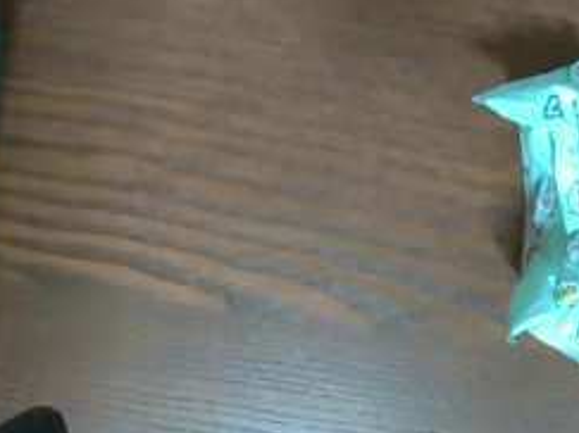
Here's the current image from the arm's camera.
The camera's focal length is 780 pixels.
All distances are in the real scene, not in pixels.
the point at (375, 222) ↔ the point at (389, 132) distance	3.8 cm
depth of the point at (182, 224)	32.7 cm
the point at (439, 396) to the point at (182, 224) dist	12.5 cm
sensor-to-point at (13, 13) distance	33.8 cm
the point at (375, 222) depth	31.6 cm
3D distance between the point at (89, 234) and the point at (387, 291)	12.2 cm
